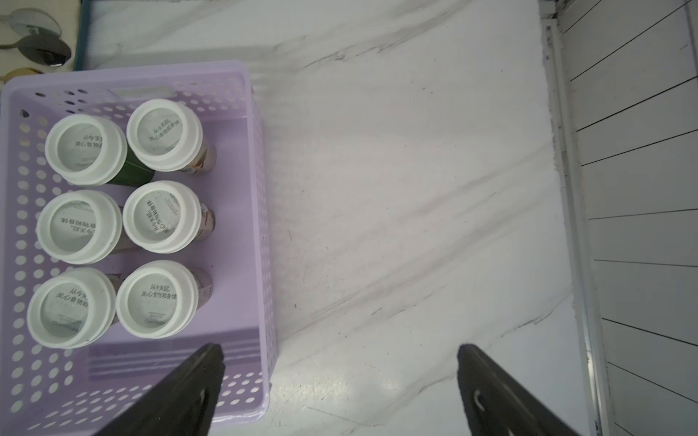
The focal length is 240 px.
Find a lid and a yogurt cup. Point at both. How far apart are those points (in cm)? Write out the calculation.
Lid: pixel (78, 224), depth: about 25.6 cm
Yogurt cup: pixel (168, 142), depth: about 26.3 cm
Offset across the image: about 12.1 cm
Depth offset = 26.3 - 25.6 = 0.7 cm
Distance = sqrt(offset across the image^2 + depth offset^2) = sqrt(12.1^2 + 0.7^2) = 12.1 cm
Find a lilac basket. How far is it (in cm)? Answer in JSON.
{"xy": [64, 391], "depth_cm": 27.3}
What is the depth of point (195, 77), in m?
0.27
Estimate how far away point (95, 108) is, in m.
0.29
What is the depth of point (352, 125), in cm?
34.4
